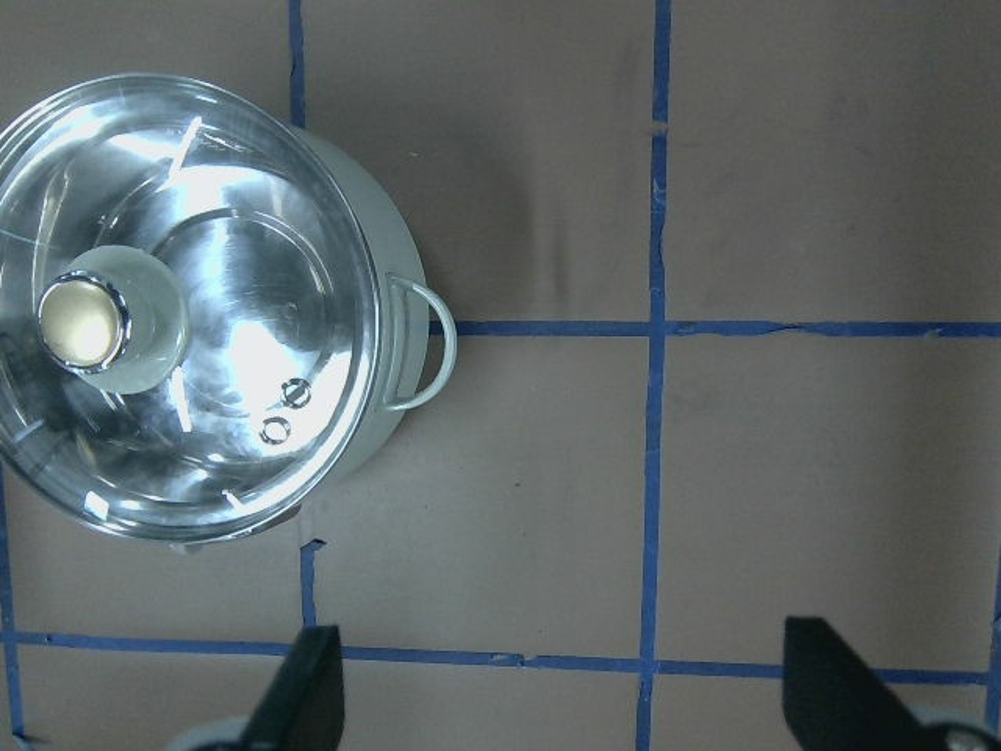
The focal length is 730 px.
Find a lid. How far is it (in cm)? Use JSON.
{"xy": [165, 168], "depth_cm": 44.0}
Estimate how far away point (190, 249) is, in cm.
47.4
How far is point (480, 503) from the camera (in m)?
0.514
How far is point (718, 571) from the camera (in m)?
0.505
